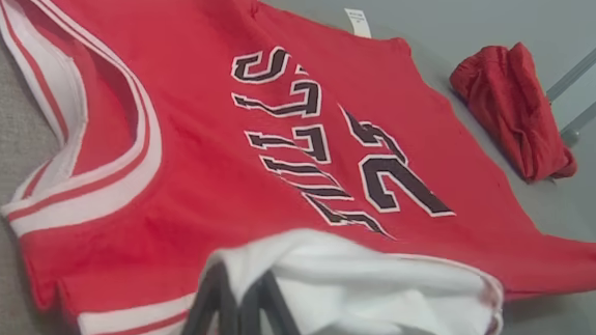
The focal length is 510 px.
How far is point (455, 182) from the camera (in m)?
0.393
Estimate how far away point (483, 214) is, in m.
0.383
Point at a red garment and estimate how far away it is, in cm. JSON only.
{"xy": [493, 79], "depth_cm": 52.3}
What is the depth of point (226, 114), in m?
0.284
